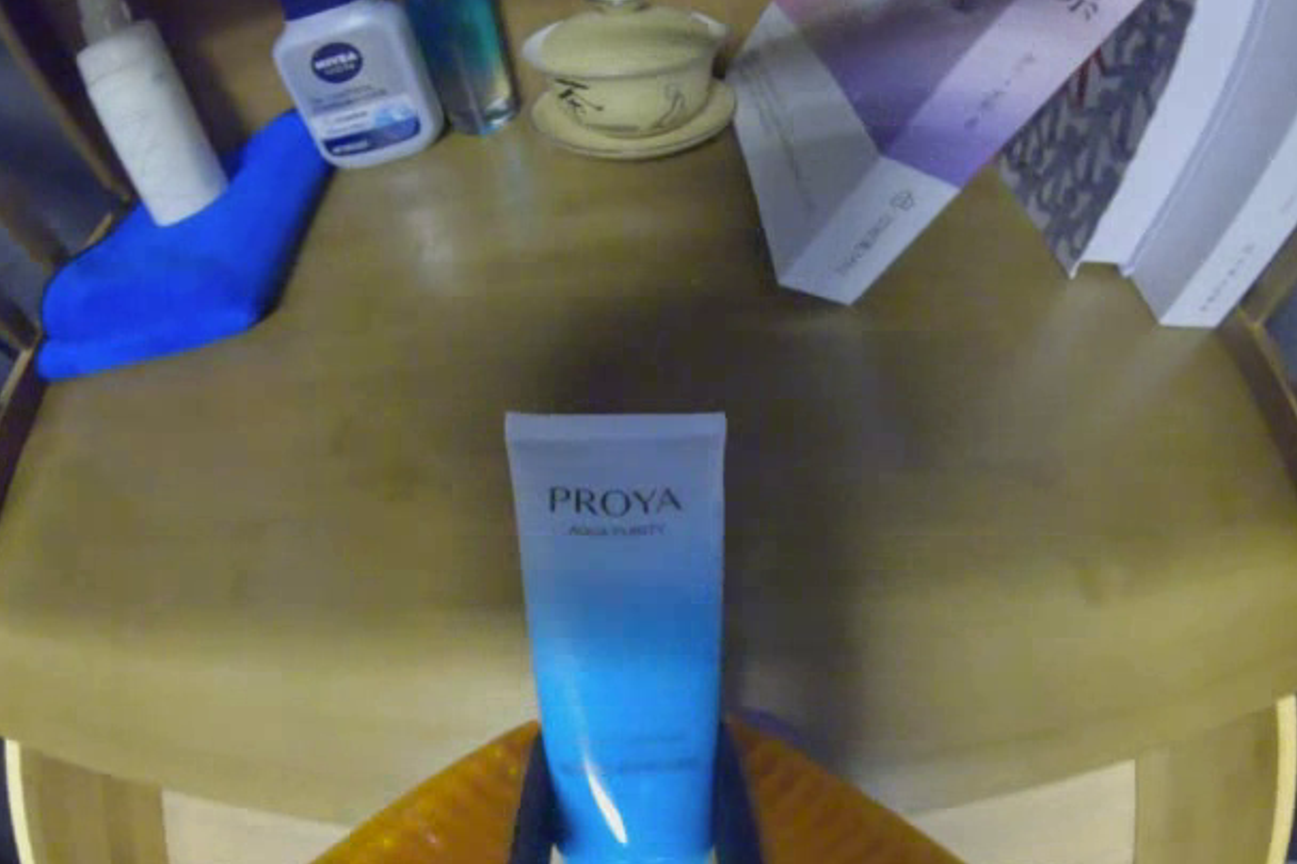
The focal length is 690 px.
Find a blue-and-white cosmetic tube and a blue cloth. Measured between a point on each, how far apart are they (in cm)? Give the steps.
Blue-and-white cosmetic tube: pixel (619, 643), depth ≈ 10.7 cm
Blue cloth: pixel (180, 263), depth ≈ 23.3 cm
Difference across the image ≈ 23.5 cm
Depth difference = 23.3 − 10.7 = 12.6 cm
Straight-line distance = √(difference across the image² + depth difference²) = √(23.5² + 12.6²) = 26.7 cm
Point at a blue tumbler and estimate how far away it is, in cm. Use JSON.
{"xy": [453, 20], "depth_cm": 22.8}
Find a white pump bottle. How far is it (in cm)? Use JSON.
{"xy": [143, 99], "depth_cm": 20.5}
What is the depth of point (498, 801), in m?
0.10
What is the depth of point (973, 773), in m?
0.14
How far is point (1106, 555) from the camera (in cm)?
16.7
